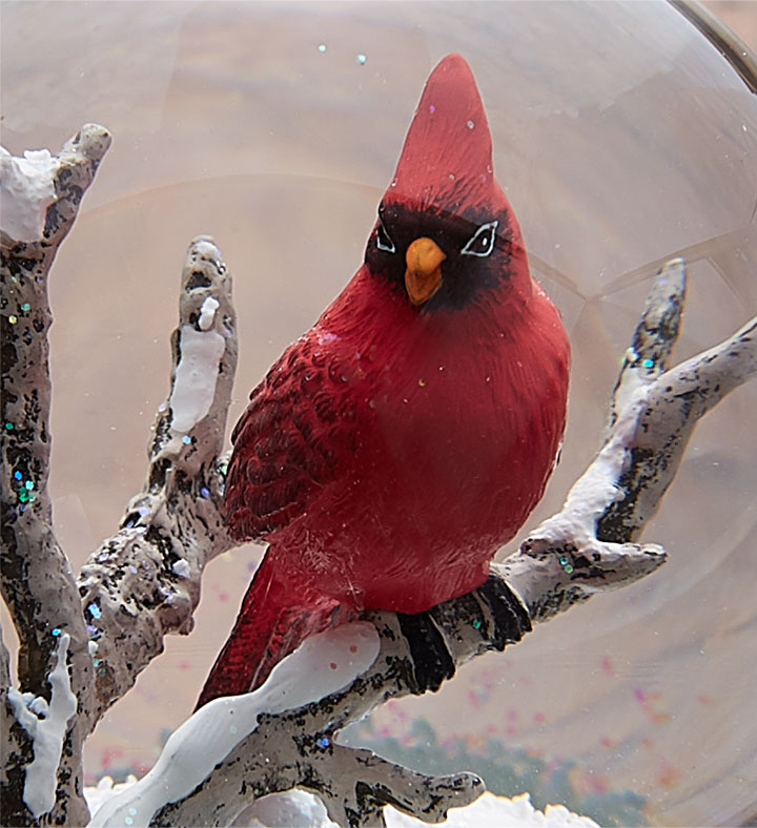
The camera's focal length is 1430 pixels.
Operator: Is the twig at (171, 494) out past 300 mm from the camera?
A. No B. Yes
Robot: A
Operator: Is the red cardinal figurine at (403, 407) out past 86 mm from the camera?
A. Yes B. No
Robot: A
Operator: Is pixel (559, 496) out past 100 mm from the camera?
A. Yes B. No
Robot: A
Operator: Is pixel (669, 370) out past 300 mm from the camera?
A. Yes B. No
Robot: B
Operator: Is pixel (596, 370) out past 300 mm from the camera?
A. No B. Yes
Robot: A
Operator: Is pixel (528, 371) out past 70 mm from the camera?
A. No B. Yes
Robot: B
